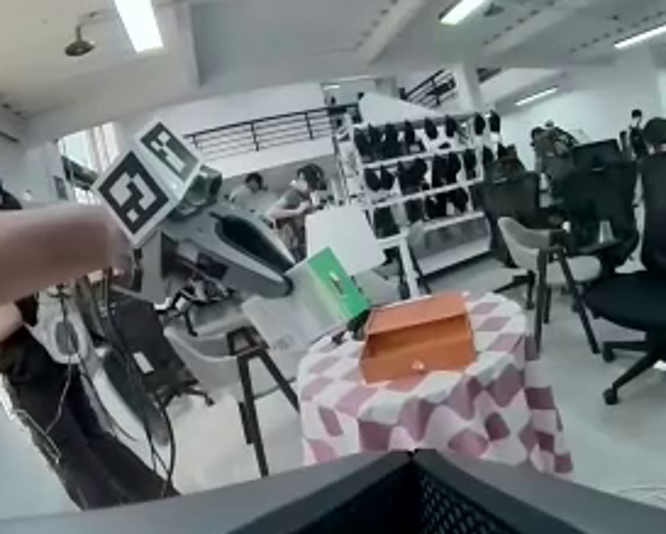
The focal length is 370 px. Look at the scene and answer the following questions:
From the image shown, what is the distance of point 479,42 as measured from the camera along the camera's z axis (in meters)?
4.130

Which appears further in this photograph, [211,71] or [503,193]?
[211,71]

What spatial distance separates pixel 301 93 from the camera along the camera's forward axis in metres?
5.242

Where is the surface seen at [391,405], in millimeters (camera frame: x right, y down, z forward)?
(103, 260, 656)

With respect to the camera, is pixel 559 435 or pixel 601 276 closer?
pixel 559 435

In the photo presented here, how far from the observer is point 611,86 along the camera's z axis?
384.5cm

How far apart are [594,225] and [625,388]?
1123mm

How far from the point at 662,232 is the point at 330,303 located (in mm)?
1739

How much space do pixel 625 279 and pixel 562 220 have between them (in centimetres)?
104.3

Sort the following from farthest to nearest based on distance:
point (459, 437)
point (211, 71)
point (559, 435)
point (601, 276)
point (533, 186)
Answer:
1. point (211, 71)
2. point (533, 186)
3. point (601, 276)
4. point (559, 435)
5. point (459, 437)

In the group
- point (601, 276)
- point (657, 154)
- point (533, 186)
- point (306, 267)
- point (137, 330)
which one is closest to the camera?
point (306, 267)

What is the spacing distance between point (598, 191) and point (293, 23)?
297.6cm

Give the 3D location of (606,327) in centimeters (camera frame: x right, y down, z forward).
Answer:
(155.3, 35.7, 172.8)

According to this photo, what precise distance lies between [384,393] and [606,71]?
222.03 inches

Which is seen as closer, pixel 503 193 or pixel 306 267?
pixel 306 267

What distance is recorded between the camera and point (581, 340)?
176.2 centimetres

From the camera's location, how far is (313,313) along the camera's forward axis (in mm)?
360

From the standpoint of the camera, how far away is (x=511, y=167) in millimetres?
2324

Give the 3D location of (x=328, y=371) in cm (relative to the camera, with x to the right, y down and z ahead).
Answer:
(-1.6, 25.0, 87.2)

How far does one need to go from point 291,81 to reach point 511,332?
3.886 meters

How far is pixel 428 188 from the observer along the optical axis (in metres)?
3.875

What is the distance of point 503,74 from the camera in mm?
4442

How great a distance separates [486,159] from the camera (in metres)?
4.071
